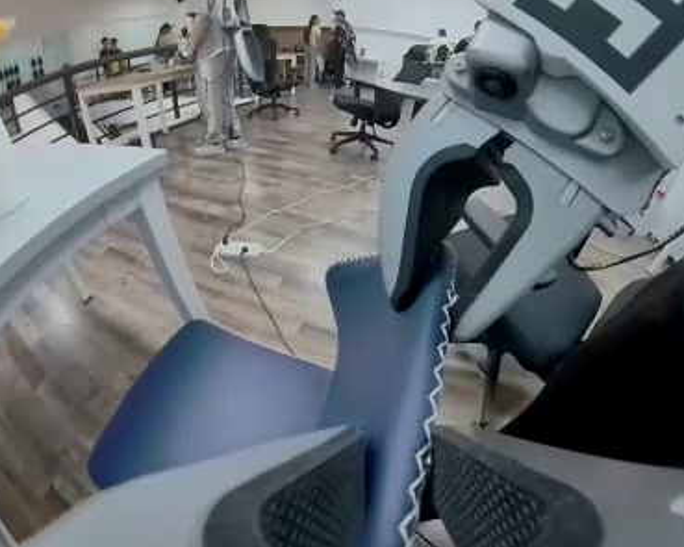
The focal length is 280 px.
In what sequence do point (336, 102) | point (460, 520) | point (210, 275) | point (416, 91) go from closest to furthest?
point (460, 520) < point (210, 275) < point (416, 91) < point (336, 102)

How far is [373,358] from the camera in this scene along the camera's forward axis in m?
0.155

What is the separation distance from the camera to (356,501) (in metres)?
0.086

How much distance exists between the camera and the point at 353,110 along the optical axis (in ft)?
7.737

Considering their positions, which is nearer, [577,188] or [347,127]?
[577,188]

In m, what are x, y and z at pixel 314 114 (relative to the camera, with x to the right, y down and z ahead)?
(-0.433, -2.170, 3.606)

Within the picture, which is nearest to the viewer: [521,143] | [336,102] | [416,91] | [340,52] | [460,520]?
[460,520]

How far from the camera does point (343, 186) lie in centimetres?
208.4

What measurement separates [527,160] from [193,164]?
2781 mm

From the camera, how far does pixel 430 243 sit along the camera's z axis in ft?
0.489

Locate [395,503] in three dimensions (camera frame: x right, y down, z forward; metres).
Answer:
(0.017, 0.086, 0.084)

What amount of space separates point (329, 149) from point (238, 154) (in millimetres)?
846

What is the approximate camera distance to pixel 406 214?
13.8 cm

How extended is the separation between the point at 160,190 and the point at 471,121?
1.926 feet

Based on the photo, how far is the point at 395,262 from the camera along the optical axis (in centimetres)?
14.6

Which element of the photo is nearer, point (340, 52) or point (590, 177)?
point (590, 177)

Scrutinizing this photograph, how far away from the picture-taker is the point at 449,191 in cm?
14.4

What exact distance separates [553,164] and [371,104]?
262.8cm

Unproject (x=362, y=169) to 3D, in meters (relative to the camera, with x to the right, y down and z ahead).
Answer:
(0.156, -0.889, 2.323)

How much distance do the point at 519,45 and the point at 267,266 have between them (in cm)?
141.4

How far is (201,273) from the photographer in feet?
4.455

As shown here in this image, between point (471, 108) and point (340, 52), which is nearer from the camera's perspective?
point (471, 108)

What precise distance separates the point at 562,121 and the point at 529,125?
16 mm
